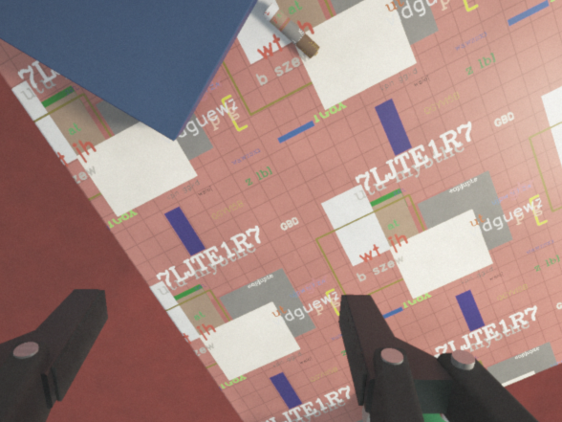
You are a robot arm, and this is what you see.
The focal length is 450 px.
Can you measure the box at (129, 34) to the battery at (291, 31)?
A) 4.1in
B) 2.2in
A

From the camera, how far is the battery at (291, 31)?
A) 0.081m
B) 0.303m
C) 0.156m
B

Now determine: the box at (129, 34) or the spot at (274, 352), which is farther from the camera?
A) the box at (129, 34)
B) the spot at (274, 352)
B

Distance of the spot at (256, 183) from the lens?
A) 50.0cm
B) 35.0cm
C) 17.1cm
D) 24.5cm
B

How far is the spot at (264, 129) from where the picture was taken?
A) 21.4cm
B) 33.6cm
B

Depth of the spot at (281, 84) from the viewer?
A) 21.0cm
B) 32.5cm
B

